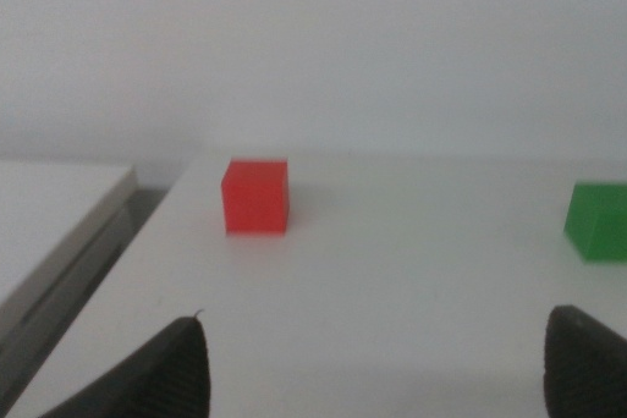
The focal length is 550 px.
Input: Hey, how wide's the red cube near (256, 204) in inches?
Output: 2.2 inches
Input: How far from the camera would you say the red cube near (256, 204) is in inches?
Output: 18.8 inches
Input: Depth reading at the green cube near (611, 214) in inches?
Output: 17.5 inches
